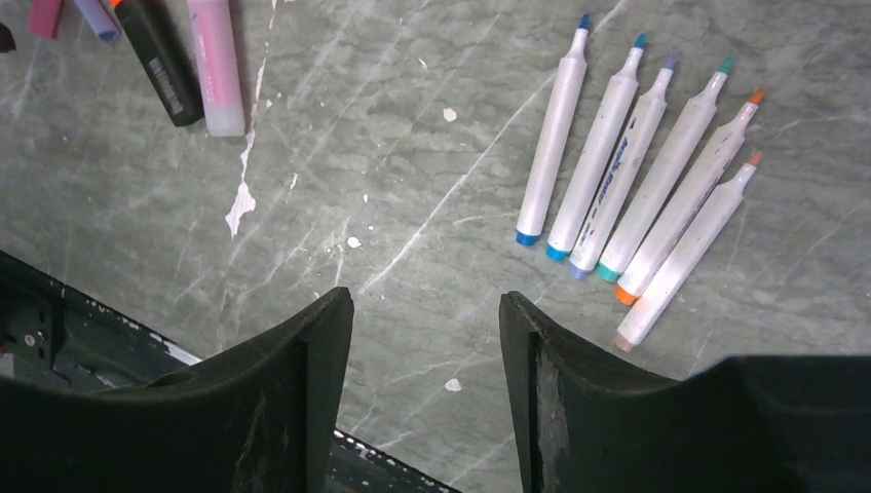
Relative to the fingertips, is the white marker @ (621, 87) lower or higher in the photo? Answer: Higher.
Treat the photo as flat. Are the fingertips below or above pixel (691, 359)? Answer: Above.
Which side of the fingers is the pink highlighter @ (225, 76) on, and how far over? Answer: Left by 12.0 cm.
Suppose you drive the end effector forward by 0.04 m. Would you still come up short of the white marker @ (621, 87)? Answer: Yes.
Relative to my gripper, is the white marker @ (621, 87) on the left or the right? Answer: Right.
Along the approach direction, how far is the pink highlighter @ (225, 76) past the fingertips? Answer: 15.4 cm.
